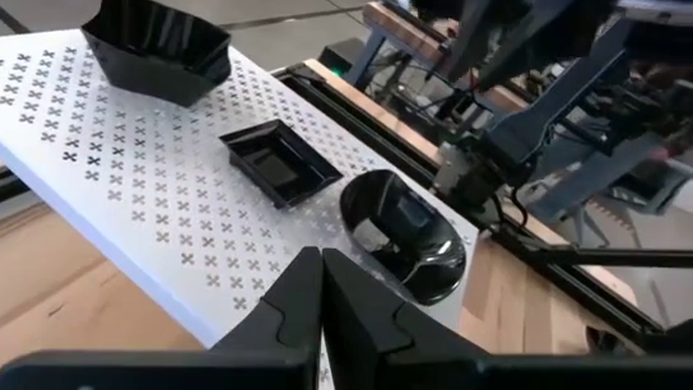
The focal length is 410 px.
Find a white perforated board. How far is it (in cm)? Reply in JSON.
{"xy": [120, 156], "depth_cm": 21.8}
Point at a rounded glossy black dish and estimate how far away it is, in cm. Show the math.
Pixel: (396, 226)
Endpoints: (352, 182), (457, 285)
Span in the image = √((457 − 352)² + (285 − 182)²) = 147 px
Physical span ≈ 8.7 cm
Distance = focal length × physical span / span in the image = 410 × 8.7 / 147 = 24.3 cm
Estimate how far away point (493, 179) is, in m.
0.638
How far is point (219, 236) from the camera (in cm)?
20.9
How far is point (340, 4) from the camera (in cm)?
434.5
